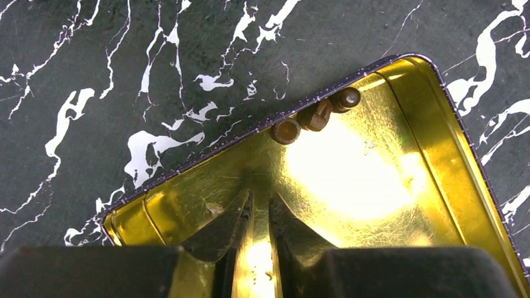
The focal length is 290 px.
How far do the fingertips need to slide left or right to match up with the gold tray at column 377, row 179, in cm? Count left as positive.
-7
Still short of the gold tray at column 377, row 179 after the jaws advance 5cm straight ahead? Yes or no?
no
